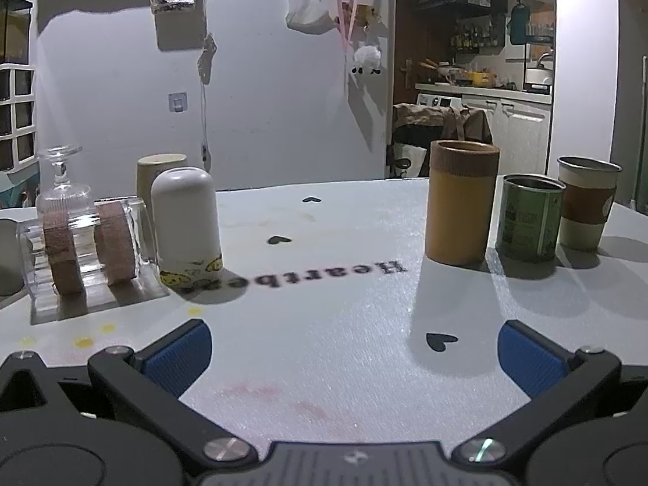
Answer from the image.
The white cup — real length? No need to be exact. 11cm.
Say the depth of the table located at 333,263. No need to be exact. 44cm.
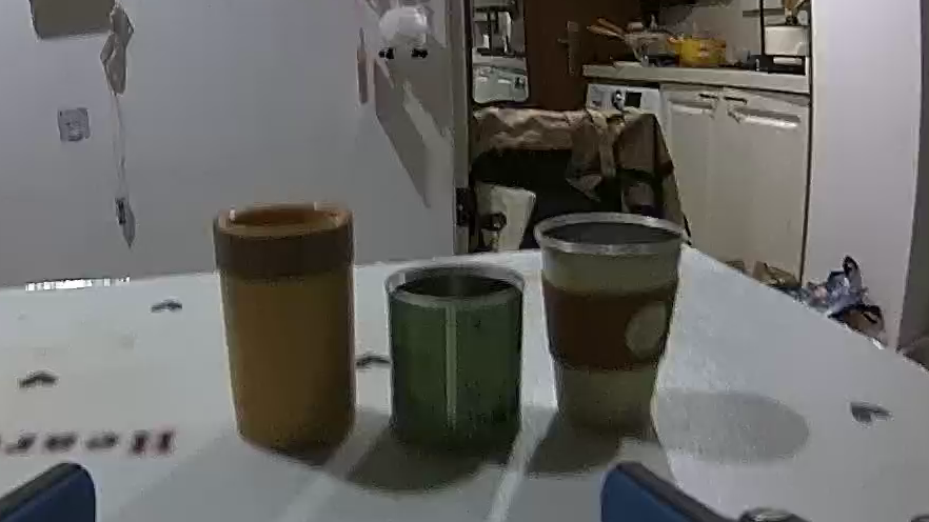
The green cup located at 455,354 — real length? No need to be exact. 10cm.
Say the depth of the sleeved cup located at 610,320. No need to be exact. 38cm.
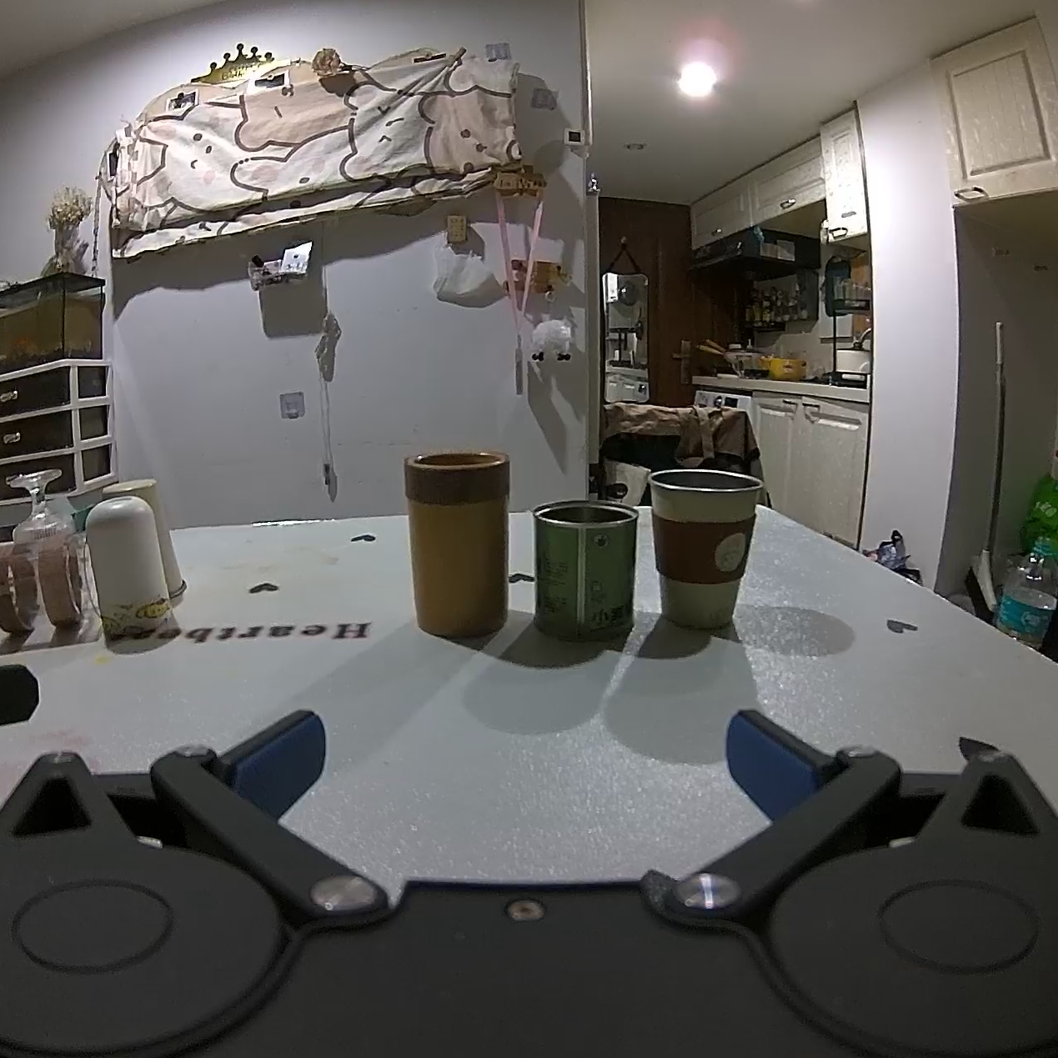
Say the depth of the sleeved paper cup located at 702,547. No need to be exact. 41cm.
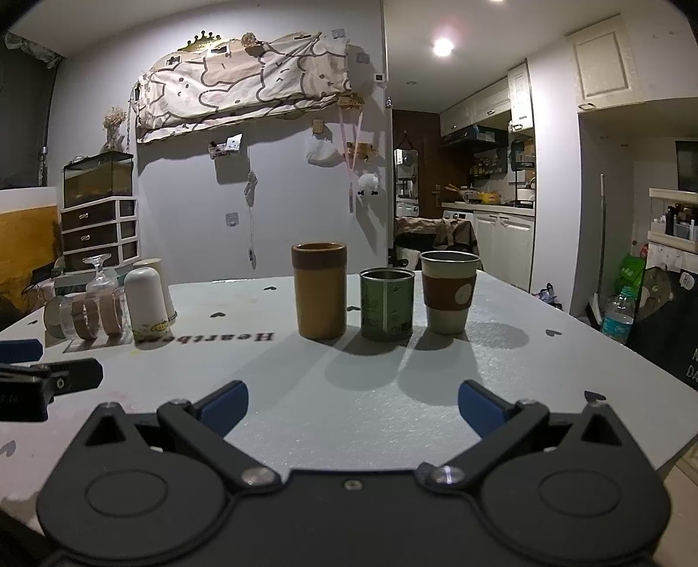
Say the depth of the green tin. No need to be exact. 40cm.
